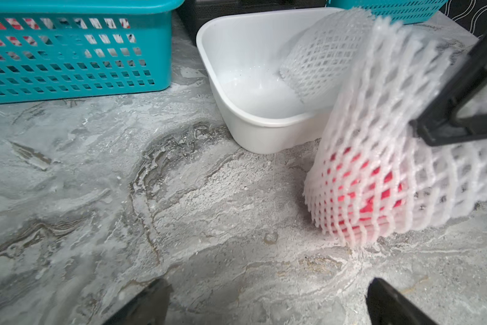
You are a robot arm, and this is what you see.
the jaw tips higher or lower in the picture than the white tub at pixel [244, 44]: lower
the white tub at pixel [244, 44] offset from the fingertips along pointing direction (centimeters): 24.3
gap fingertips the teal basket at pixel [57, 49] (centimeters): 26.1
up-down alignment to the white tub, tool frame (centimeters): up: 10.8
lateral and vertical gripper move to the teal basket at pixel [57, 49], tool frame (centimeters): left: 19.0, up: 9.8
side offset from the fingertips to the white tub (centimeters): left: 3.2
